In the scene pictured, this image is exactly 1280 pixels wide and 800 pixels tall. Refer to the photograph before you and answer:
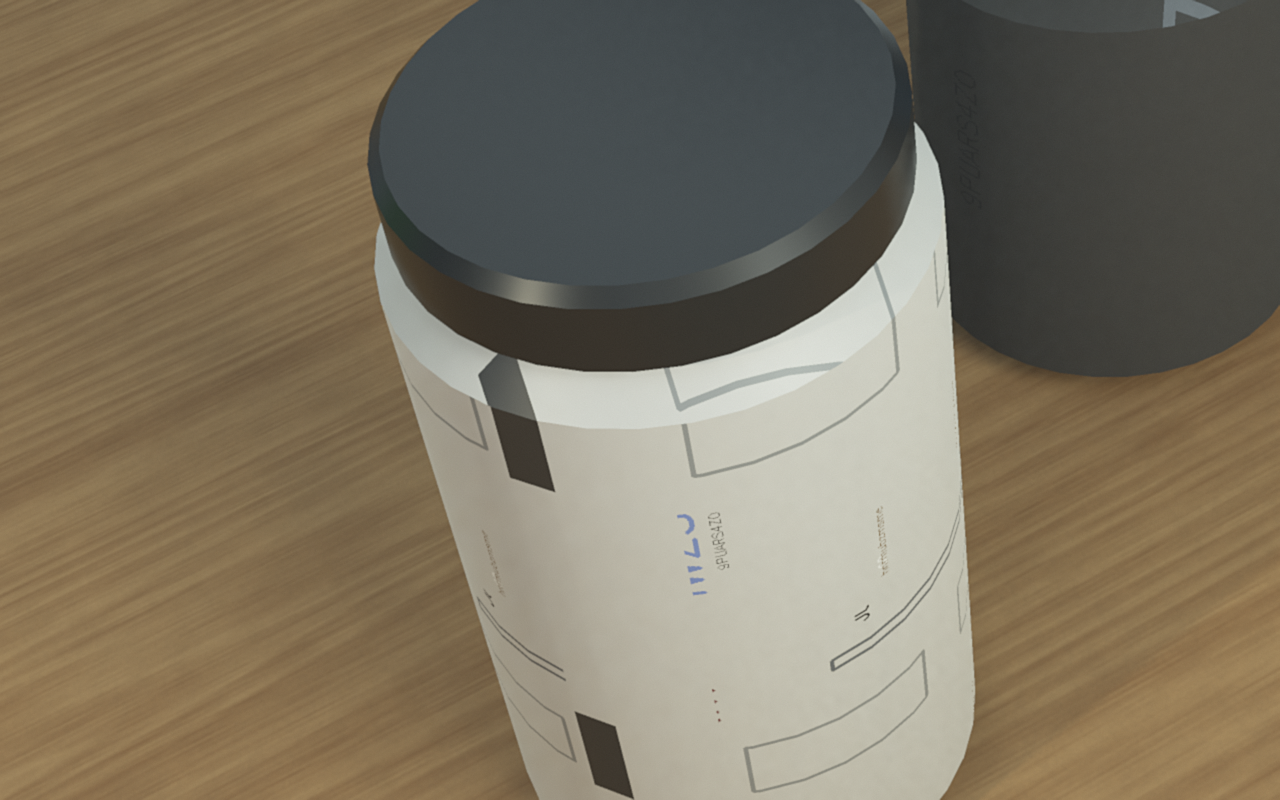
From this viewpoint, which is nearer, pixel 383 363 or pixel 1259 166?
pixel 1259 166

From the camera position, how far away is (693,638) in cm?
32.3

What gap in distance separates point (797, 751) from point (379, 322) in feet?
0.56

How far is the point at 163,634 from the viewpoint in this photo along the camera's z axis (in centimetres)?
43.4

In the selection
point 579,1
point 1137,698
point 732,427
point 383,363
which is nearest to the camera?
point 732,427

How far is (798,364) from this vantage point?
0.961 ft

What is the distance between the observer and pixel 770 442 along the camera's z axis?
0.30 metres

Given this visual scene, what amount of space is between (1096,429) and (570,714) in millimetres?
136

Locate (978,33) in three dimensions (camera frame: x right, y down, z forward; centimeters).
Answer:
(5.6, -6.1, 39.1)

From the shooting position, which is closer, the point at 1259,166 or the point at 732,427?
the point at 732,427

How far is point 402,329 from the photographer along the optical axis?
0.31 m

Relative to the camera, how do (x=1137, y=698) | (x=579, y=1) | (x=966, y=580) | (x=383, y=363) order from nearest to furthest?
(x=579, y=1) → (x=966, y=580) → (x=1137, y=698) → (x=383, y=363)

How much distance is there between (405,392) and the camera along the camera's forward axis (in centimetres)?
46.8

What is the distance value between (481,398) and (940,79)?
0.468 feet

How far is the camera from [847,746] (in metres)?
0.35

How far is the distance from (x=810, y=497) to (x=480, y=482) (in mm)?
44

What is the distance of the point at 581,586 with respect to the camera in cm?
31.9

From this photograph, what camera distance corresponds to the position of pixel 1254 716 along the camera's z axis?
0.39m

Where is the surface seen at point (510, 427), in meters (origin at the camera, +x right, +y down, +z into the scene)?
(-0.016, 0.004, 0.299)

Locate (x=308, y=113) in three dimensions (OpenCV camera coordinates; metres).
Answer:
(-0.075, -0.065, 0.534)

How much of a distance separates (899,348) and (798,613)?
4.3 cm

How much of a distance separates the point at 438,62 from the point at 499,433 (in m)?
0.05
